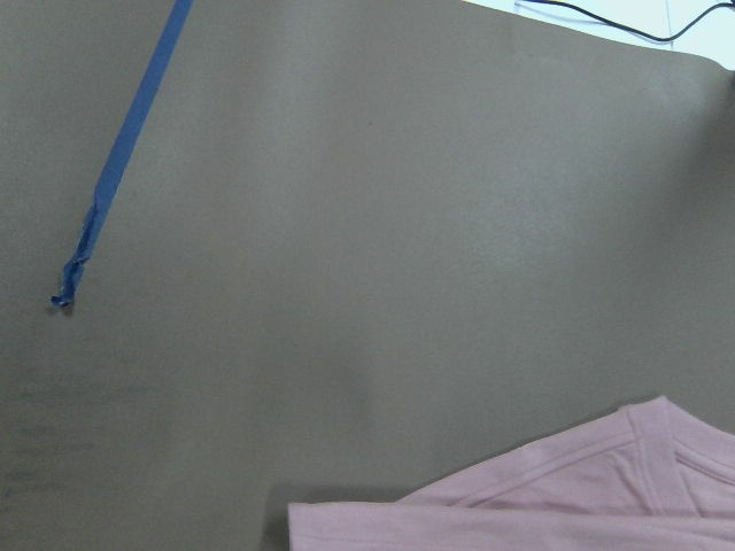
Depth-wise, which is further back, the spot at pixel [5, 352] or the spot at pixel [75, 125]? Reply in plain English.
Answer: Probably the spot at pixel [75, 125].
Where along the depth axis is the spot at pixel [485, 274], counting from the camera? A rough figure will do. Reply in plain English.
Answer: Somewhere near 0.28 meters.
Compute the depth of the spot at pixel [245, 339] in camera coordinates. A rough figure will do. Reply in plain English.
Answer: 0.25 meters, roughly.
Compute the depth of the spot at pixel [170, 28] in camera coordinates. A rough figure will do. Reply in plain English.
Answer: About 0.30 meters.
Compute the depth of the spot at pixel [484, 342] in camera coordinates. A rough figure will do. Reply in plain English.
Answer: Around 0.27 meters.
